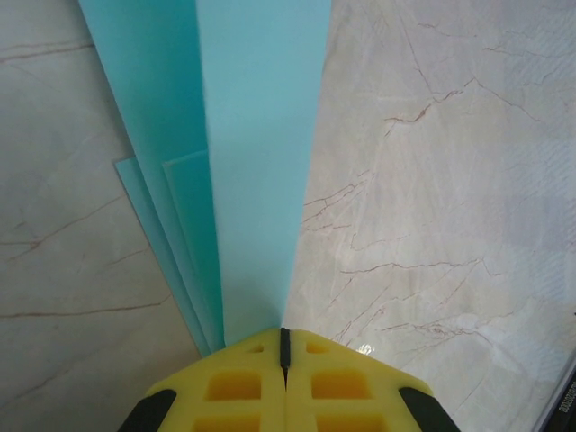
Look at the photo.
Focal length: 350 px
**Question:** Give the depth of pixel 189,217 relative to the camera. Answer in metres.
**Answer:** Roughly 0.075 metres

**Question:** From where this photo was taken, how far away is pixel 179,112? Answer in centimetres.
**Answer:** Roughly 7.1 centimetres

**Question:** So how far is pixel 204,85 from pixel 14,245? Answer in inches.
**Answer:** Roughly 1.7 inches

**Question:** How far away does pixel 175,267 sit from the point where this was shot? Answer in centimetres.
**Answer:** Roughly 7.6 centimetres

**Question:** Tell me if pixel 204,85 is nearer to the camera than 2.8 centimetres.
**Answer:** No

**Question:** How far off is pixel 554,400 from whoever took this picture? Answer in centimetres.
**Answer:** Roughly 29.2 centimetres

